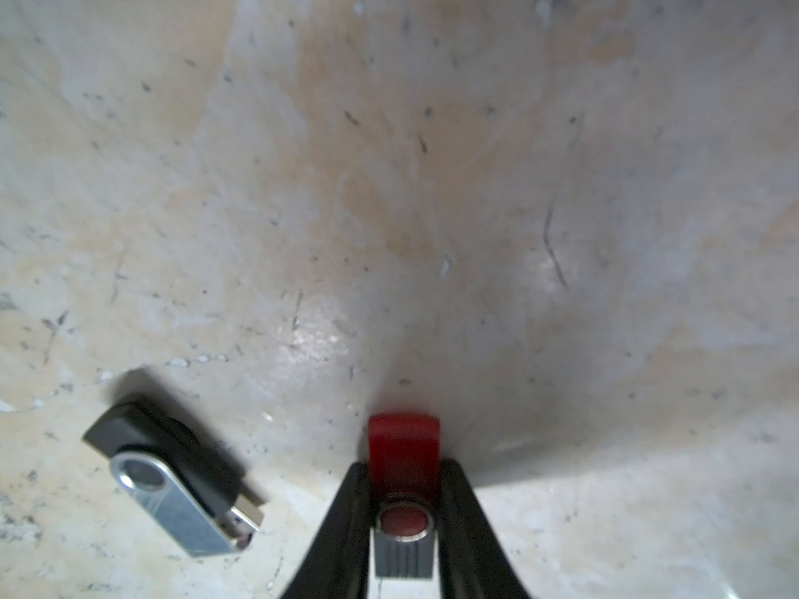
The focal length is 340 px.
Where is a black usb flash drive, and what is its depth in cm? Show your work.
Pixel: (176, 465)
Endpoints: (112, 407), (248, 545)
Span in the image = sqrt((248 - 112)**2 + (545 - 407)**2) = 194 px
Actual span ~ 5.2 cm
Distance = focal length * actual span / span in the image = 340 * 5.2 / 194 = 9.1 cm
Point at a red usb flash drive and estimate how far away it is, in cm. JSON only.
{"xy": [402, 447], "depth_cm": 8.2}
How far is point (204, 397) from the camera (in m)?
0.088
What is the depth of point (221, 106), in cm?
6.1
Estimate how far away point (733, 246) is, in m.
0.063
